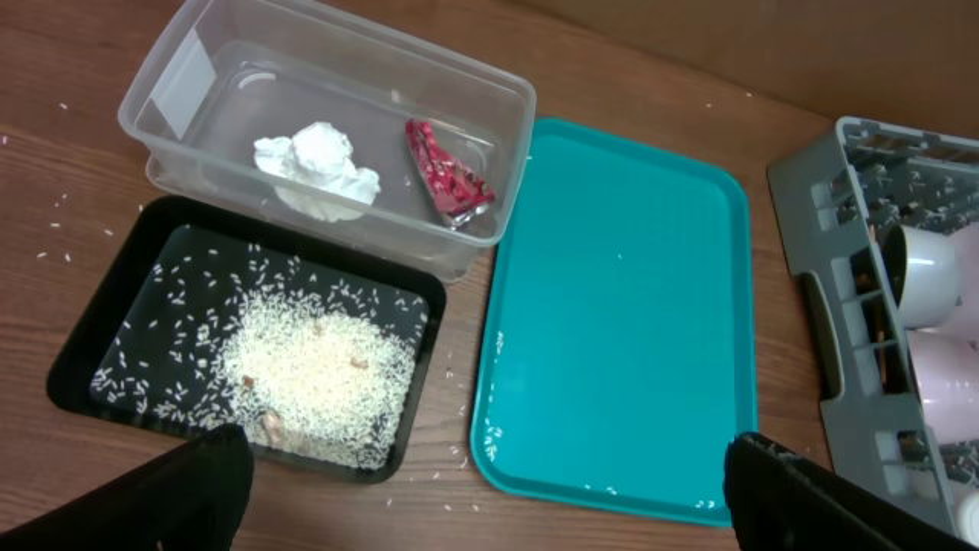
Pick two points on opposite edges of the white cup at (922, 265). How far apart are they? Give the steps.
Real size: about 10.2 cm
Edge pixels: (913, 229), (937, 326)
Size in the image = sqrt((937 - 913)^2 + (326 - 229)^2) = 100 px
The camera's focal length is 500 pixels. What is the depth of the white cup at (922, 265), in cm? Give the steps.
Distance from the camera = focal length * real size / size in the image = 500 * 10.2 / 100 = 51.0 cm
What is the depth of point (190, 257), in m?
0.444
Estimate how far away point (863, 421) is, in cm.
49.7
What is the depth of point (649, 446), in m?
0.496
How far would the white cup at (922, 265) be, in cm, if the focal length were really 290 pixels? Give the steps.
Distance from the camera = focal length * real size / size in the image = 290 * 10.2 / 100 = 29.6 cm
